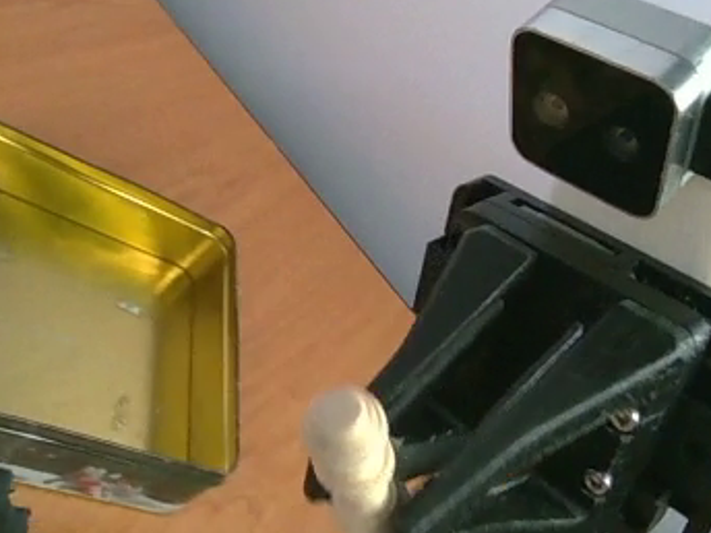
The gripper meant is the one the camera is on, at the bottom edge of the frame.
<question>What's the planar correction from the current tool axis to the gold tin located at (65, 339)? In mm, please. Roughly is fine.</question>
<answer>173 to the left, 172 down</answer>
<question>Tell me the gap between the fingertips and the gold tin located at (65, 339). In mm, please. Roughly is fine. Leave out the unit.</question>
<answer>392</answer>
